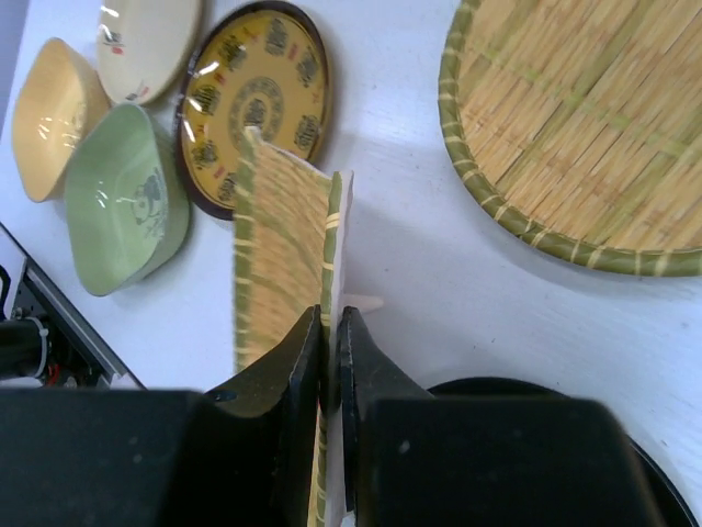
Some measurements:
> Need to know the nearer one: the rectangular woven bamboo tray at (279, 253) or the surface at (114, 343).
1: the surface at (114, 343)
2: the rectangular woven bamboo tray at (279, 253)
2
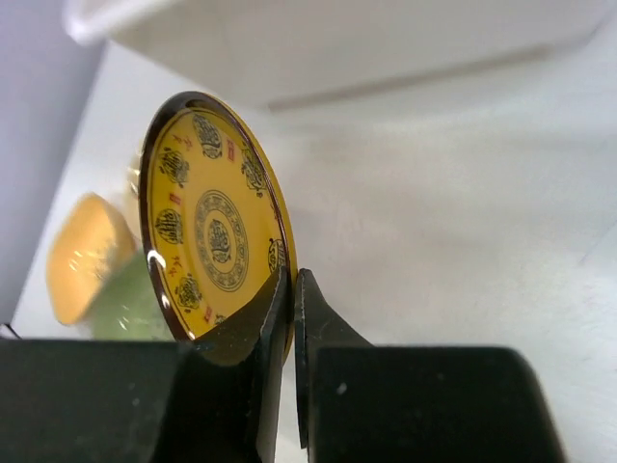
> Need to know the nearer one: the surface at (562, 153) or the tan plate at (86, 253).
1: the tan plate at (86, 253)
2: the surface at (562, 153)
2
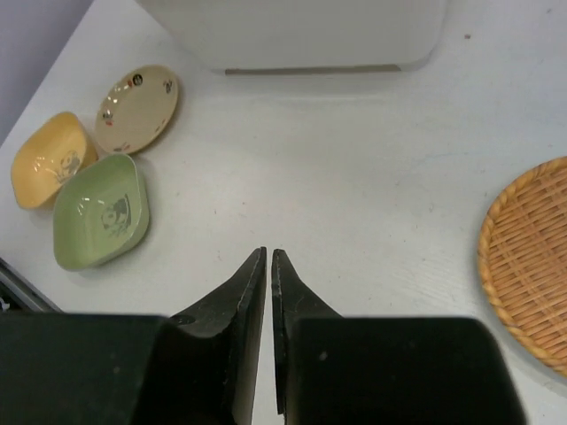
> Need to know the nearer one: the countertop at (355, 195) or the pale green squarish dish at (99, 212).
1: the pale green squarish dish
2: the countertop
2
